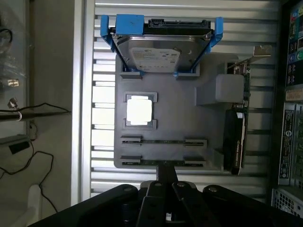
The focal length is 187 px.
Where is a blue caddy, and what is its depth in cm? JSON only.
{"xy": [158, 49], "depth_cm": 20.8}
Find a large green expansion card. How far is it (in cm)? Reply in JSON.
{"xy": [235, 137], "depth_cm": 25.8}
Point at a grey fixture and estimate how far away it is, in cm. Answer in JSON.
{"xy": [165, 106], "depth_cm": 32.8}
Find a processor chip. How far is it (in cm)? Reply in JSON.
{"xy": [140, 111], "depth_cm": 31.6}
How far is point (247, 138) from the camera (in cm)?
33.6
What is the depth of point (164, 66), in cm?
28.0
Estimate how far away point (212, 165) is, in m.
0.330
